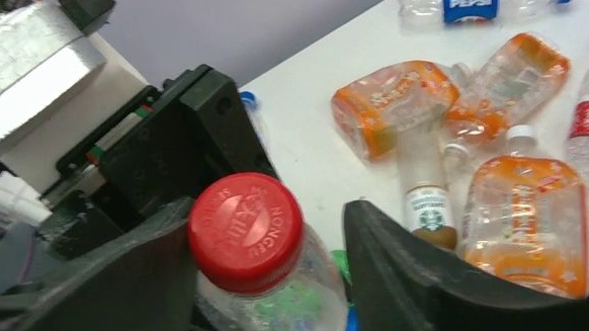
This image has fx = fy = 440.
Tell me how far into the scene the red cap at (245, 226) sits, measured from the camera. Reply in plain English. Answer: The depth of the red cap at (245, 226) is 110mm.
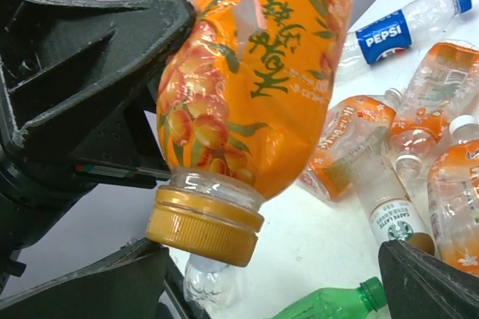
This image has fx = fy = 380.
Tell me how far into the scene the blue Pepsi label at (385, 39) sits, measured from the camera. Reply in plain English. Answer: The depth of the blue Pepsi label at (385, 39) is 582mm.
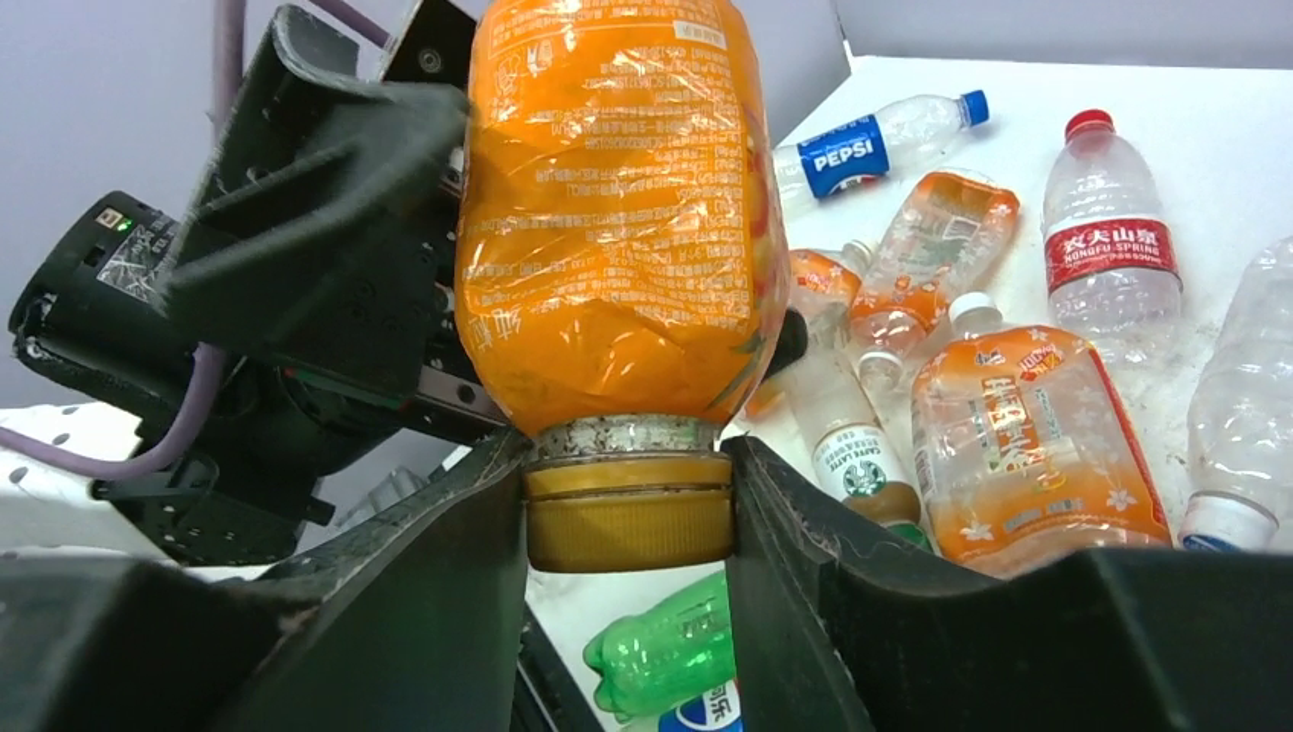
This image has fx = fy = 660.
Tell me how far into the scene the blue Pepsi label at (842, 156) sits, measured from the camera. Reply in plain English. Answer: The depth of the blue Pepsi label at (842, 156) is 627mm.
